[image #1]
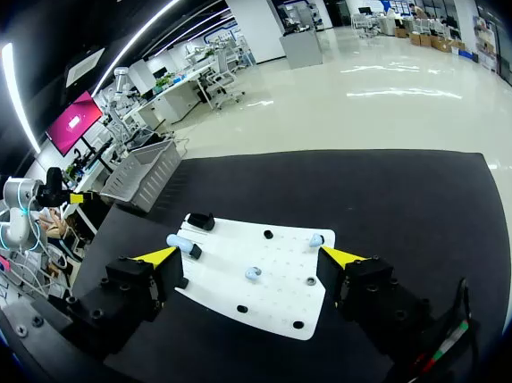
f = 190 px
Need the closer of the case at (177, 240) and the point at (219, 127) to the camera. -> The case at (177, 240)
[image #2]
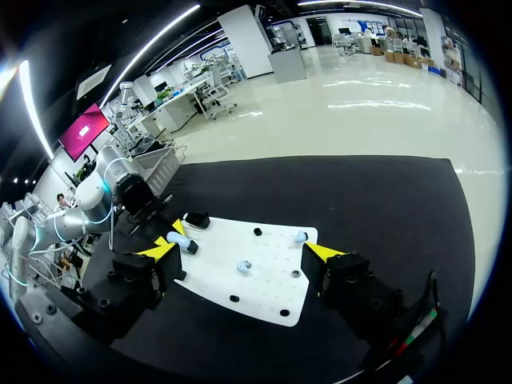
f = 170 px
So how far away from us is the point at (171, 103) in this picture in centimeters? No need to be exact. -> 336 centimetres
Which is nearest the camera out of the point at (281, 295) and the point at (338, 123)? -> The point at (281, 295)
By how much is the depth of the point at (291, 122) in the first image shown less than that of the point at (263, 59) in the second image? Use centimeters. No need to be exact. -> 190 centimetres
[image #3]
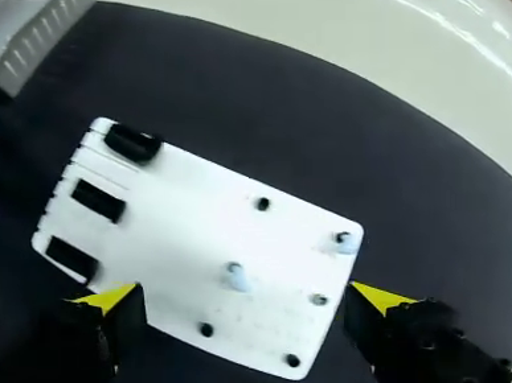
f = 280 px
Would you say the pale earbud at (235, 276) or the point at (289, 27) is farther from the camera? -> The point at (289, 27)
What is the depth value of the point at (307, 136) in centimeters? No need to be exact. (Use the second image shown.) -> 165 centimetres
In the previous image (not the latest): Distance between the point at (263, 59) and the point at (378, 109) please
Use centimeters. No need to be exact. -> 373 centimetres
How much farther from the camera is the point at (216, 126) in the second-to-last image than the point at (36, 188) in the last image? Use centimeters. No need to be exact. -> 258 centimetres
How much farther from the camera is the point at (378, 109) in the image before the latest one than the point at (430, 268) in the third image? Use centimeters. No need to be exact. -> 123 centimetres
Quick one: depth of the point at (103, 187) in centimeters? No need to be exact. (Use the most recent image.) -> 24 centimetres
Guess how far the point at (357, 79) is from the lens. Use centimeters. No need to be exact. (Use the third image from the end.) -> 206 centimetres
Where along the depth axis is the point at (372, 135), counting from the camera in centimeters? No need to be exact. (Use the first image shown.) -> 131 centimetres
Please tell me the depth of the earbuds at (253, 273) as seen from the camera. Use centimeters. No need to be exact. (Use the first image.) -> 25 centimetres
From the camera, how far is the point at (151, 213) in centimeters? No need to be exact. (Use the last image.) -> 24 centimetres
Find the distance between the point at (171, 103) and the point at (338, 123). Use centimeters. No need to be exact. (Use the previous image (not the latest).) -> 352 centimetres
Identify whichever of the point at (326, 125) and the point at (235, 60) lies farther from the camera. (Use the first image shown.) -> The point at (235, 60)
